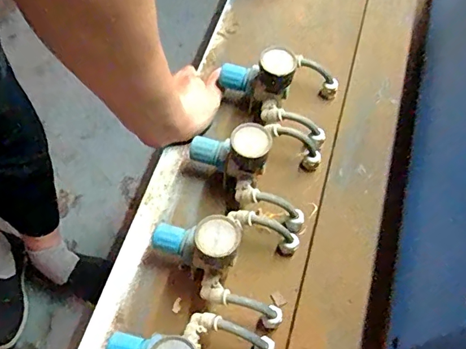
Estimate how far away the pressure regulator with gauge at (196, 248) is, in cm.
42.9
